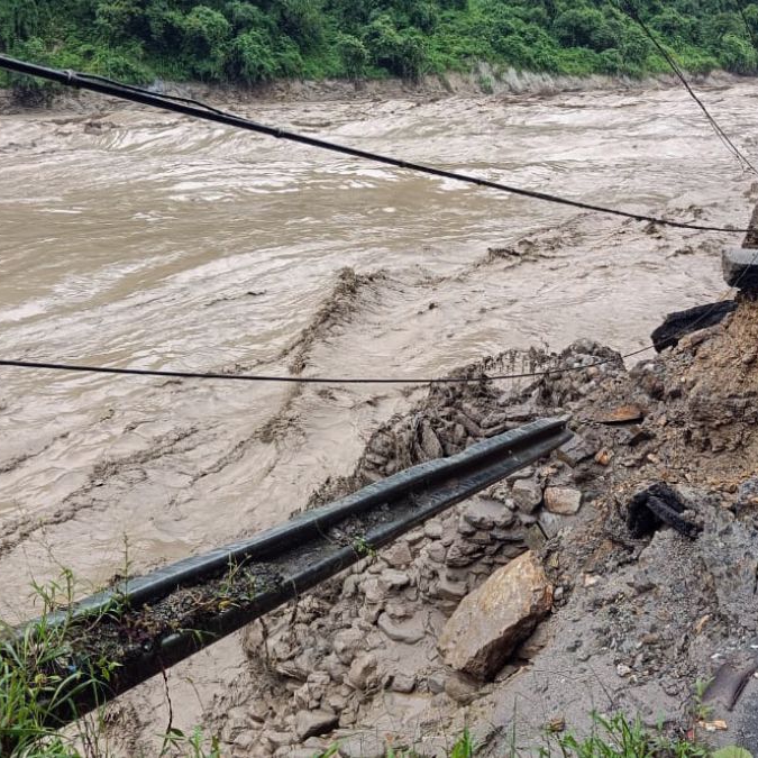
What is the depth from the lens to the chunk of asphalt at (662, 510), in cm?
365.0
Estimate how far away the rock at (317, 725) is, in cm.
367.8
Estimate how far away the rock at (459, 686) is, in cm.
350.0
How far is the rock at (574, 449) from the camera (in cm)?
514.1
